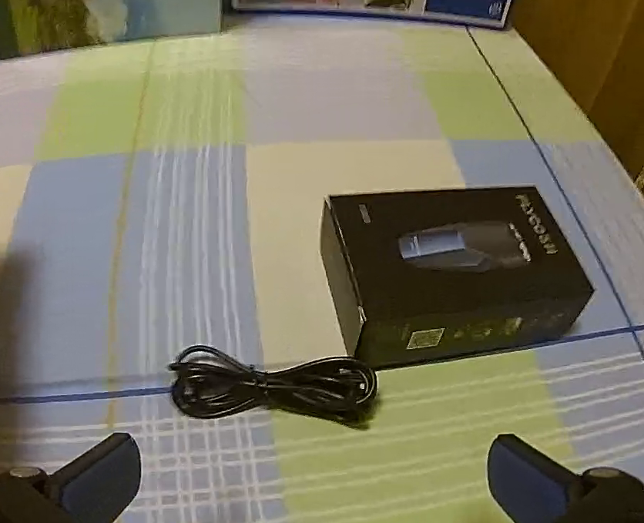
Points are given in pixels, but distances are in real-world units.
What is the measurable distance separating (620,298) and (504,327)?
111 mm

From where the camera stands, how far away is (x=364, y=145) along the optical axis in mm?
392

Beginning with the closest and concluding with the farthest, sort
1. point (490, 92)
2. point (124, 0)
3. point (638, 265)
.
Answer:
point (638, 265) → point (124, 0) → point (490, 92)

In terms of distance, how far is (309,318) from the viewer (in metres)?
0.296

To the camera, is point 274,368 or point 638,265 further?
point 638,265

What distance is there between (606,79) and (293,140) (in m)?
0.613

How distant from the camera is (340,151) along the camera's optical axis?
385 mm

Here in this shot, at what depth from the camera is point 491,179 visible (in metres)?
0.386

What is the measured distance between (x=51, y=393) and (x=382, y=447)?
161 mm

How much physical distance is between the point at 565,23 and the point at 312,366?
2.097ft

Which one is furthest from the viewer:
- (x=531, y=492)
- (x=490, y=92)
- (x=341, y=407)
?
(x=490, y=92)

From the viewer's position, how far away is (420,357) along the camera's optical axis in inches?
10.99

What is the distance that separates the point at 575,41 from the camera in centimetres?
69.5

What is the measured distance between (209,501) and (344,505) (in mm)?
59

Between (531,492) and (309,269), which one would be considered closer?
(531,492)

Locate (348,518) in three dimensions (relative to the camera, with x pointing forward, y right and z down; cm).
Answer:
(23.1, 1.2, 11.1)

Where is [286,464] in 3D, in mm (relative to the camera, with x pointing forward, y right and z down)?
(244, -16, 90)

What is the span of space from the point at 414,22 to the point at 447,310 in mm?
376

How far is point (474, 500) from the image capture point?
0.789ft

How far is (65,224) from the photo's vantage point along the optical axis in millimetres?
319

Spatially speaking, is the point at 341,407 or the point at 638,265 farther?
the point at 638,265

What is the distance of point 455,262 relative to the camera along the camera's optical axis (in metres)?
0.272

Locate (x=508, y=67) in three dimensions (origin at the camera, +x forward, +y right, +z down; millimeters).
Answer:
(494, 172, -182)
